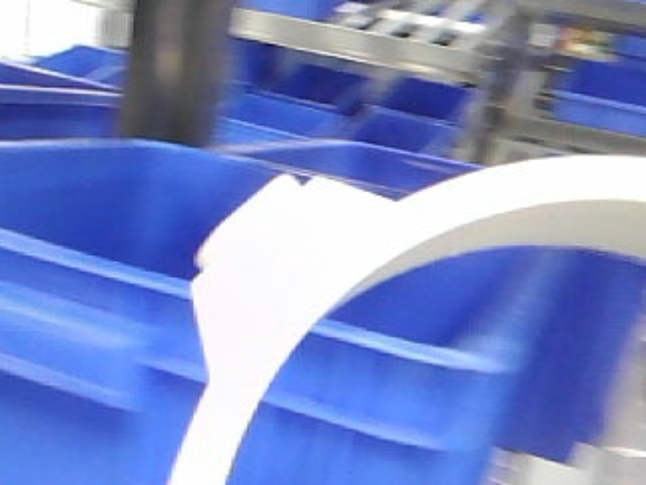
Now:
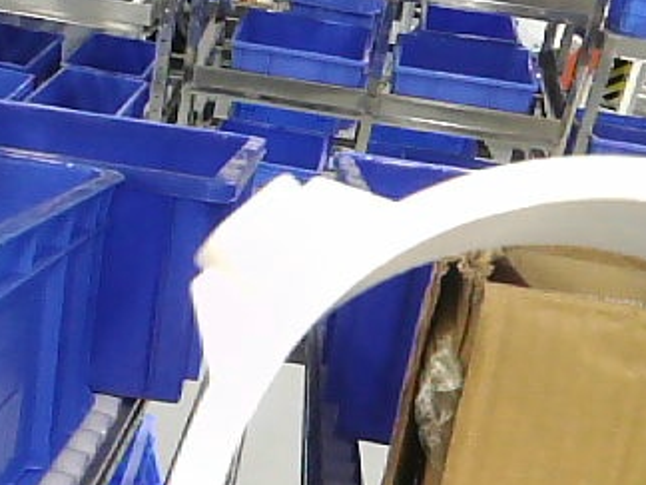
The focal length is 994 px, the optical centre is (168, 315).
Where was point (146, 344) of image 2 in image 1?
[552, 402]
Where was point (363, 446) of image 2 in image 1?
out of view
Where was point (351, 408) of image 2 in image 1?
out of view
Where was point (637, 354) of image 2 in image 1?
out of view
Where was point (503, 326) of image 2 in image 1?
out of view
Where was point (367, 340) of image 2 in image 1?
out of view
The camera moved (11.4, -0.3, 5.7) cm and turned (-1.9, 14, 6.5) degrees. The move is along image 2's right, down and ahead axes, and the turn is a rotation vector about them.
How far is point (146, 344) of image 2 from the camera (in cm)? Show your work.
Match in image 1: (552, 402)
Lens distortion: small
With the camera's turn undone = (552, 402) rotated by (1.9, -14, -6.5) degrees = (297, 337)
Disparity in x = 297 - 146 = 151 px
Pixels from centre = 297 - 168 = 129 px
Depth = (focal length * move right - pixels from centre * move ahead) / disparity = (994 * 11.4 - 129 * 5.7) / 151 = (11331.6 - 735.3) / 151 = 10596.3 / 151 = 70.2 cm
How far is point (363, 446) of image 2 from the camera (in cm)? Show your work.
Match in image 1: out of view, so can't triangulate
Estimated depth ~ 73.6 cm
